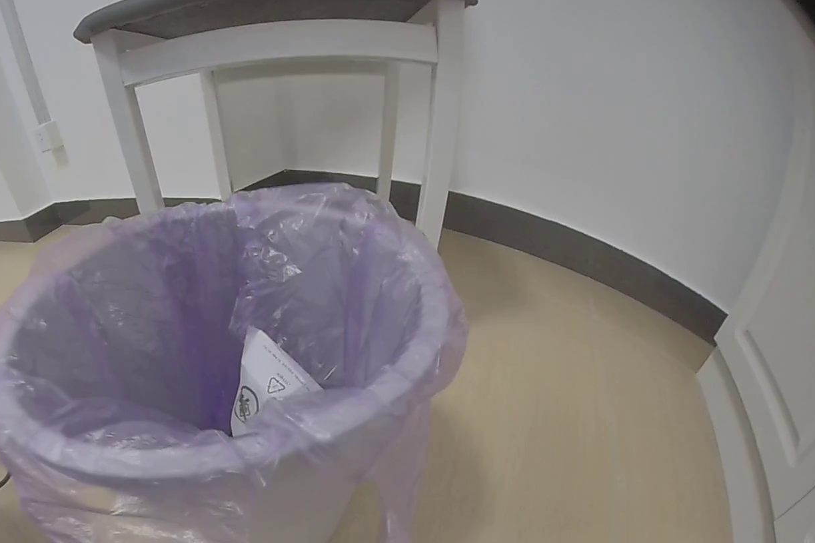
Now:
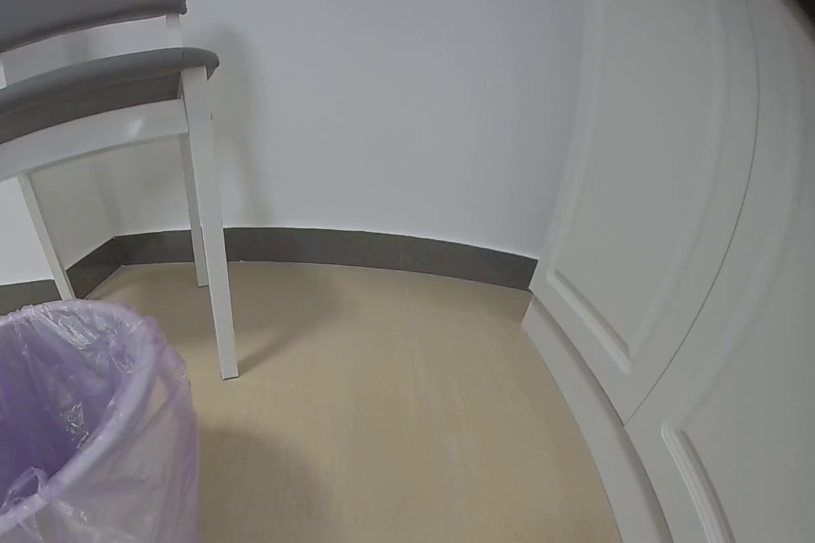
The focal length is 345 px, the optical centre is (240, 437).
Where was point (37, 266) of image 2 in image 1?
[207, 183]
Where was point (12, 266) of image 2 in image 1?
[184, 175]
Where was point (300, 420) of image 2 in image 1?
[476, 408]
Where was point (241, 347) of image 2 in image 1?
hidden
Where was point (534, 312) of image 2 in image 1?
[713, 367]
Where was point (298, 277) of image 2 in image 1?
[481, 254]
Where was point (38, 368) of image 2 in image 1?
[240, 270]
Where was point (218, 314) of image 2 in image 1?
hidden
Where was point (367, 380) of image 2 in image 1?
[548, 385]
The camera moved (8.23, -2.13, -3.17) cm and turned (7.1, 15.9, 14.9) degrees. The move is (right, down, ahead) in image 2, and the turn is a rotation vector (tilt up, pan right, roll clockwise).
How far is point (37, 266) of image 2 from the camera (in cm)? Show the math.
In image 1: (207, 183)
Lens distortion: too large to triangulate
Depth by eye ≈ 69.6 cm
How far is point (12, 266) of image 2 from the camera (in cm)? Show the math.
In image 1: (184, 175)
Lens distortion: too large to triangulate
Depth by eye ≈ 70.3 cm
